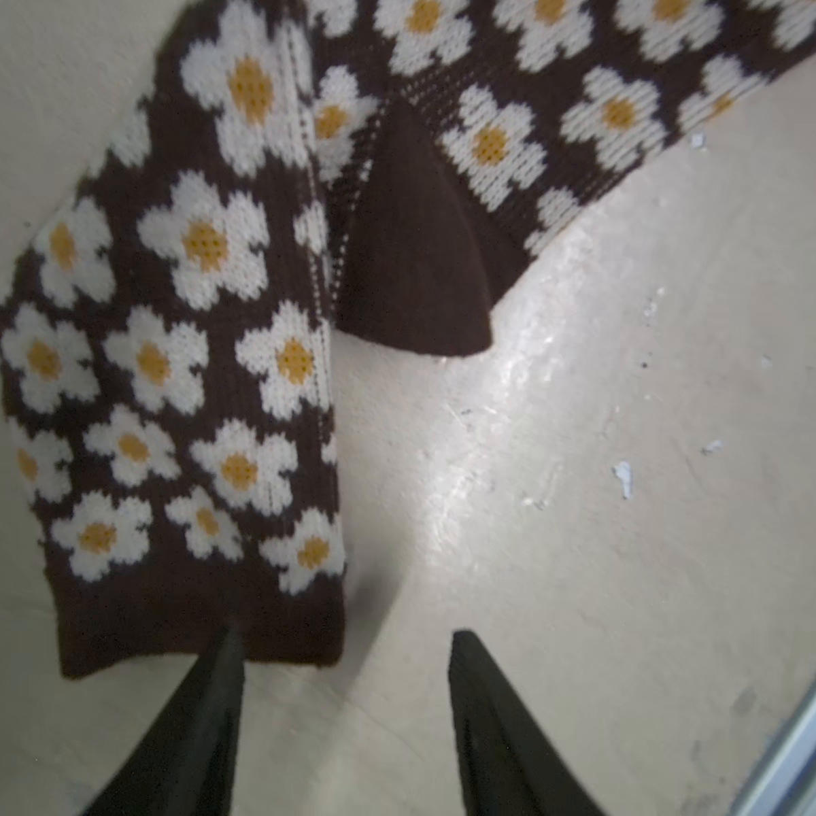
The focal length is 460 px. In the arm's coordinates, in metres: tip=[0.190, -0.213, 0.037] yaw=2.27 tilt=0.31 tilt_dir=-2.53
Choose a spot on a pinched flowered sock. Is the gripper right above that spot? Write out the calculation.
Pinched flowered sock: pixel (387, 143)
Spot straight below the gripper: (359, 592)
Gap right in the picture ≈ 0.007 m
Gap up in the picture ≈ 0.099 m
Picture right, in the arm's axes = (cos(yaw), sin(yaw)) = (cos(2.27), sin(2.27)) = (-0.644, 0.765)
Picture up, in the arm's axes = (-sin(yaw), cos(yaw)) = (-0.765, -0.644)
Move = gap right * picture right + gap up * picture up = 0.007 * (-0.644, 0.765) + 0.099 * (-0.765, -0.644) = (-0.080, -0.058) m
New position = tip + move = (0.190, -0.213) + (-0.080, -0.058) = (0.110, -0.271) m
Length of the move = sqrt((-0.080)^2 + (-0.058)^2) = 0.099 m
Lined up (within 0.02 m)? 0.099 >= 0.02, so no
